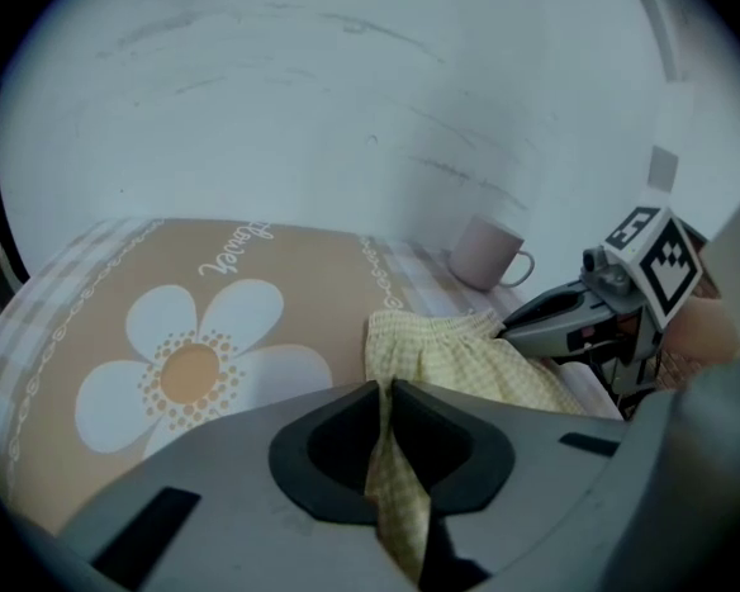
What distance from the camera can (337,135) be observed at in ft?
0.64

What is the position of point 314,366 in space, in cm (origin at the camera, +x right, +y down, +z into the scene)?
(-3.5, 4.5, 11.7)

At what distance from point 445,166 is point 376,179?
4.31 inches

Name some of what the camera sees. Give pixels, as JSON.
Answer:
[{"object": "white flower", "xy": [189, 368]}]

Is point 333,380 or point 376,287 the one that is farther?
point 376,287

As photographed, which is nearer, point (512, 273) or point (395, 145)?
point (395, 145)

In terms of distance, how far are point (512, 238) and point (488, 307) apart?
9.5cm

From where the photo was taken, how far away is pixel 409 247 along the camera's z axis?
0.30 m

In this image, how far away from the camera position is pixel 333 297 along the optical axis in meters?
0.17

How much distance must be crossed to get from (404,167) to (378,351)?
0.25m

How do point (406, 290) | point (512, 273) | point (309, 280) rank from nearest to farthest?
1. point (309, 280)
2. point (406, 290)
3. point (512, 273)

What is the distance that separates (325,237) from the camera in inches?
9.96

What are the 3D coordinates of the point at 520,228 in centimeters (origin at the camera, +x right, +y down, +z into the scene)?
(34.0, -15.2, 34.8)

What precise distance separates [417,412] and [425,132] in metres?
0.31

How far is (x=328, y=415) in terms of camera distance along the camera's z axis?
2.75 inches

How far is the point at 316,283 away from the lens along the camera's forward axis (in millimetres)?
178

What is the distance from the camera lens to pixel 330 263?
0.21 m

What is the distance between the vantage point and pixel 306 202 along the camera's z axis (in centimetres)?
24.3
